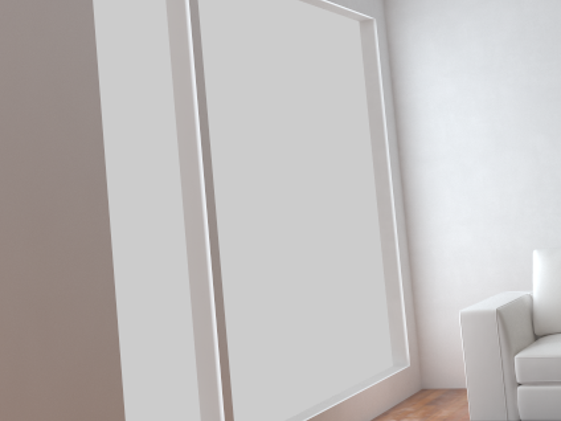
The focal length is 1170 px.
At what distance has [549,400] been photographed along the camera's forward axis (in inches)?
221

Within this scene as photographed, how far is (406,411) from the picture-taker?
6603mm

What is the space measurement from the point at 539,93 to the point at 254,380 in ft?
9.79

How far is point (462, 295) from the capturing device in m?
7.22

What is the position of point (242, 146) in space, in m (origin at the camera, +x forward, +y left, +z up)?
(8.88, 0.29, 0.49)

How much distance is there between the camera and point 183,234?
8.77m

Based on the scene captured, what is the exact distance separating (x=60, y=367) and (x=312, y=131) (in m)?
5.40

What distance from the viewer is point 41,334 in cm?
362

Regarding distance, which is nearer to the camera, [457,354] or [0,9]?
[0,9]

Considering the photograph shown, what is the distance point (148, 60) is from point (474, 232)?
2.97m

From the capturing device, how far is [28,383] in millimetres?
3540

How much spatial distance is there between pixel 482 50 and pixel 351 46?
187 cm

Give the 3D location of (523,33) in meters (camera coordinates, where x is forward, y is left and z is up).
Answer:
(7.02, -1.43, 1.05)

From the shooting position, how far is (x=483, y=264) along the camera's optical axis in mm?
7166

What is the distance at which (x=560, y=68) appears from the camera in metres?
6.95

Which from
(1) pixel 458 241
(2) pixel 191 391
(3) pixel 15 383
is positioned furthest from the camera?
(2) pixel 191 391

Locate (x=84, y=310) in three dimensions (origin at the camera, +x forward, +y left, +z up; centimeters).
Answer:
(386, 65, -33)

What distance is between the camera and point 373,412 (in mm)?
6459

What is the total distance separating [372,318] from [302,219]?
0.89m

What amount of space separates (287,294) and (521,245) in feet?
7.20

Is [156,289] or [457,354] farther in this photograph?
[156,289]

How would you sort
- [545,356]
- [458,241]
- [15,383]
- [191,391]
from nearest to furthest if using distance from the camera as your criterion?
[15,383], [545,356], [458,241], [191,391]

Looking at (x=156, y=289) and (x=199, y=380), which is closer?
(x=199, y=380)
